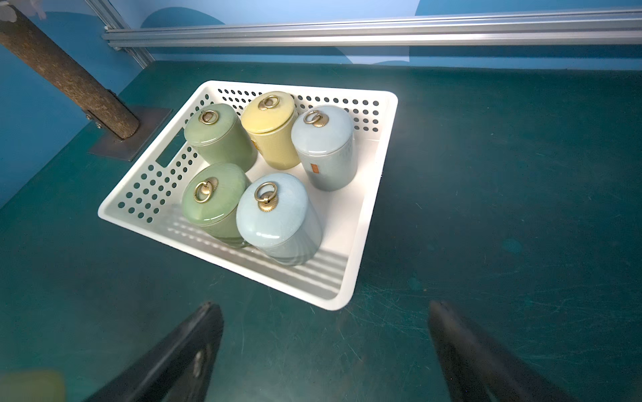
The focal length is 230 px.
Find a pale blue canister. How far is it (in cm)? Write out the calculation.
Location: (322, 129)
Edges: (312, 109), (345, 185)
Span in pixels = √((345 - 312)² + (185 - 109)²) = 83 px
Physical span ≈ 10.8 cm
Distance = focal length × physical span / span in pixels = 230 × 10.8 / 83 = 29.9 cm
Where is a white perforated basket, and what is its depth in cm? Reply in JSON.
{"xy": [141, 205], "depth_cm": 32.6}
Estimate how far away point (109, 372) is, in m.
0.271
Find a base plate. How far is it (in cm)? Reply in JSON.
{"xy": [112, 147], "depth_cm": 49.5}
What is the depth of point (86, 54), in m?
0.566
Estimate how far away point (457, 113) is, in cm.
37.3
